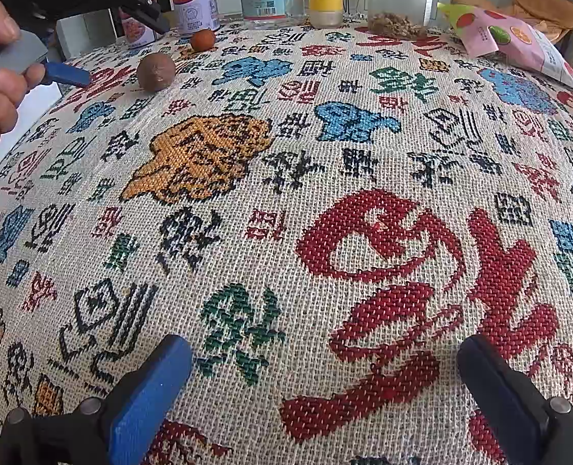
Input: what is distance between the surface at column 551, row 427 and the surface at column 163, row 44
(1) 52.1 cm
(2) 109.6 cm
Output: 1
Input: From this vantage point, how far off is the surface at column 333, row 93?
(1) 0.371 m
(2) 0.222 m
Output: 2
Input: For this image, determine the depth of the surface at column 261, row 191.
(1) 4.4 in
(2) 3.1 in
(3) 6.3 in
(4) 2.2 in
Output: 3
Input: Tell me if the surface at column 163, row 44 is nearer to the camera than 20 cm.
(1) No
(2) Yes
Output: 1
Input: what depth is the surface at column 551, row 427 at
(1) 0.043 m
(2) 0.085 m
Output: 1
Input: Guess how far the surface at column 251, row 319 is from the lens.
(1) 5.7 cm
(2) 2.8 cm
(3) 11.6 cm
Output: 3
